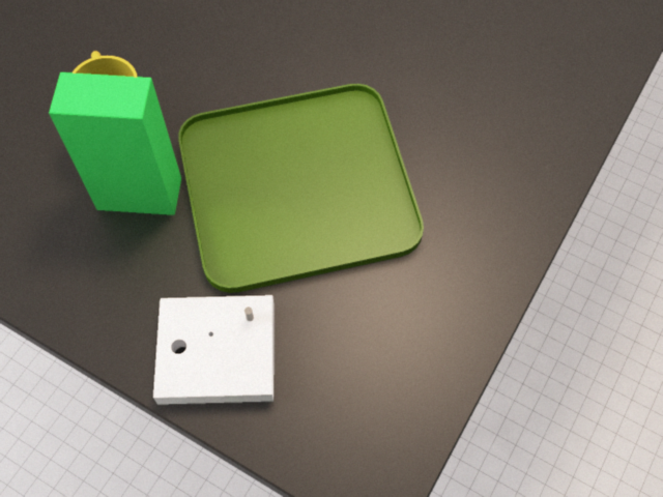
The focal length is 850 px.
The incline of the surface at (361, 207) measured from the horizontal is 0°.
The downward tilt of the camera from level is 63°.
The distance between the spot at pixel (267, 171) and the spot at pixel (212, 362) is 23.8 cm.
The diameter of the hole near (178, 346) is 1.6 cm.
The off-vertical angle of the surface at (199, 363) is 90°.
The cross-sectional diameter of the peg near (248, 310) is 0.8 cm.
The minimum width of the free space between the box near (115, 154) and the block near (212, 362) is 10.9 cm.
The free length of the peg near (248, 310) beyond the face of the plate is 1.9 cm.
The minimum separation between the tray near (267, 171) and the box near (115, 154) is 0.5 cm.
